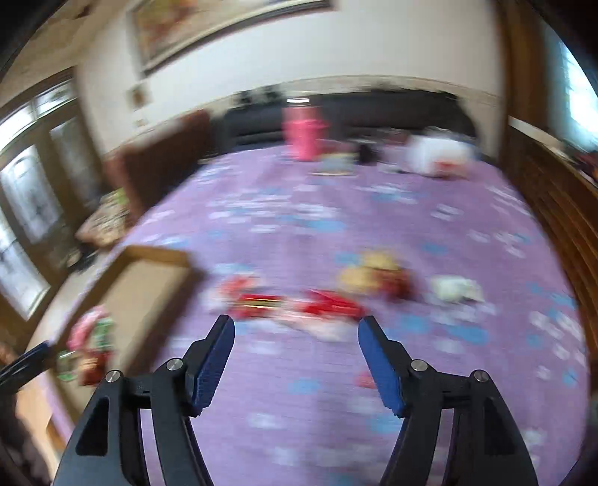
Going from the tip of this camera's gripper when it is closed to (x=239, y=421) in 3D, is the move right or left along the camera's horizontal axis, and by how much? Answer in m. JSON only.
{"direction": "left", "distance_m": 0.054}

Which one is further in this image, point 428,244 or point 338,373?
point 428,244

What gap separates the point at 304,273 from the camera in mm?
289

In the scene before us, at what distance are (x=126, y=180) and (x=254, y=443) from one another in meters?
1.490

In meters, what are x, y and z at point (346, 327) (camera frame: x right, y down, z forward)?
(0.053, 0.072, 0.228)

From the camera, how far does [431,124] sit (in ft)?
3.411

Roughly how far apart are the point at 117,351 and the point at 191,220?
292 mm

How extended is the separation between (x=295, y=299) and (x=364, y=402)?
0.139 m

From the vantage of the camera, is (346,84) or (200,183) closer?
(200,183)

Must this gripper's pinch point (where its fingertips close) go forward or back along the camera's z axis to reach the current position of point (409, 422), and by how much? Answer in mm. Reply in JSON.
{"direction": "back", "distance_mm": 82}

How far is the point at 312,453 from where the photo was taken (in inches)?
5.56

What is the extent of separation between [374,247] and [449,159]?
28.9 centimetres

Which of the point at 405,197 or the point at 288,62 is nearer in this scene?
the point at 405,197

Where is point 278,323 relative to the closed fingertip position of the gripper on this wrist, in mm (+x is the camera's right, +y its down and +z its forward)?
(-20, 35, 117)

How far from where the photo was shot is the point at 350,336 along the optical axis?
220 mm

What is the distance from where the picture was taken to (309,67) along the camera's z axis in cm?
120.3

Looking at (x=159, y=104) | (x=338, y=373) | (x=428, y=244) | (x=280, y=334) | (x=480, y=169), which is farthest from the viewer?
(x=159, y=104)

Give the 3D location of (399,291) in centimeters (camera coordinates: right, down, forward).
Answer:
(10.7, 3.4, 21.8)

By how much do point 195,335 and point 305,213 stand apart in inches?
9.90

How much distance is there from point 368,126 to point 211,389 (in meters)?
1.485

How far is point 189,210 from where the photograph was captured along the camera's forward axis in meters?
0.468

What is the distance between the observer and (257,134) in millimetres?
1421

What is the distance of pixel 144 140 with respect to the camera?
42.49 inches

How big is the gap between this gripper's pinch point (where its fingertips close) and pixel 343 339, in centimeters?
11.1

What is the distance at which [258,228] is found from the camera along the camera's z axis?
0.371 metres

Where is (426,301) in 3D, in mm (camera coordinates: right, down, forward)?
(149, 49, 228)

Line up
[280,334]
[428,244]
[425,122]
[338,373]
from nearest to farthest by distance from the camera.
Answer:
[338,373] < [280,334] < [428,244] < [425,122]
